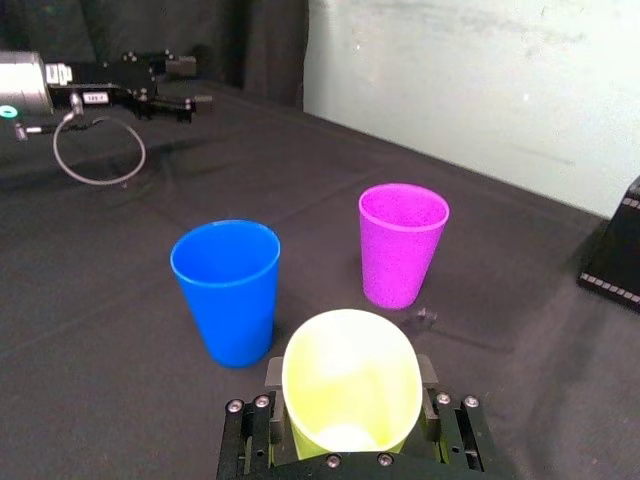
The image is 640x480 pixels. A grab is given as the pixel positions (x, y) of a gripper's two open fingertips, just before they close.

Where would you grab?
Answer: [[162, 298], [298, 276]]

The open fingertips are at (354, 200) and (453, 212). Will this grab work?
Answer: No

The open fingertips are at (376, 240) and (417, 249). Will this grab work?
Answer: No

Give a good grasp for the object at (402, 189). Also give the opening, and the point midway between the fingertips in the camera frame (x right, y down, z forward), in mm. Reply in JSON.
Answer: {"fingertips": [[342, 230], [455, 247]], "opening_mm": 85, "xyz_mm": [56, -6, 299]}

